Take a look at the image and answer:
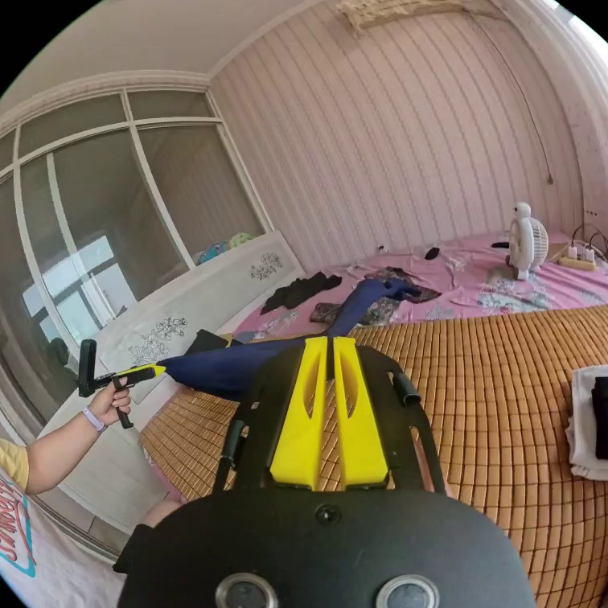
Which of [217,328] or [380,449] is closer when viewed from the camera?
[380,449]

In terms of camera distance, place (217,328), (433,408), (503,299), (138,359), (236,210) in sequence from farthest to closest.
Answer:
(236,210), (217,328), (138,359), (503,299), (433,408)

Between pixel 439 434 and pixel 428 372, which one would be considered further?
pixel 428 372

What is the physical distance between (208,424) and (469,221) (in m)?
2.160

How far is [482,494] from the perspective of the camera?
8.49 inches

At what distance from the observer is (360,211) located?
6.230 ft

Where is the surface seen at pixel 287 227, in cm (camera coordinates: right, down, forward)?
(-17.7, -79.6, 231.2)

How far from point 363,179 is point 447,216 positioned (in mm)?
759

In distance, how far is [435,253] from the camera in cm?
137.5

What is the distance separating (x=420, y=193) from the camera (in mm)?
1585

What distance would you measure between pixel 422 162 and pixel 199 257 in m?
1.904

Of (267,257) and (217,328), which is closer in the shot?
(217,328)

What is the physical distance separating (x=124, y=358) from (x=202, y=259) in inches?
38.11

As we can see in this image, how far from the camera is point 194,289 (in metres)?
1.505

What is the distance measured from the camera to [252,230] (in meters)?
2.361

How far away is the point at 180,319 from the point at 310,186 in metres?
1.585

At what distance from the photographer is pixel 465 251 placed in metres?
1.250

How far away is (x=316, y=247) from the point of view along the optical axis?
7.423 ft

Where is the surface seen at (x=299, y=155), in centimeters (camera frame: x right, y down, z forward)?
(-6.8, -138.6, 190.6)

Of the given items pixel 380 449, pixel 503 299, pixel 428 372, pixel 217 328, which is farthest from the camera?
pixel 217 328

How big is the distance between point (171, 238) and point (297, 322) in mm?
1146

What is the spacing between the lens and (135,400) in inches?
40.14

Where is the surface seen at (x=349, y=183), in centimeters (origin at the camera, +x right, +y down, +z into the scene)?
(37.1, -105.7, 183.3)
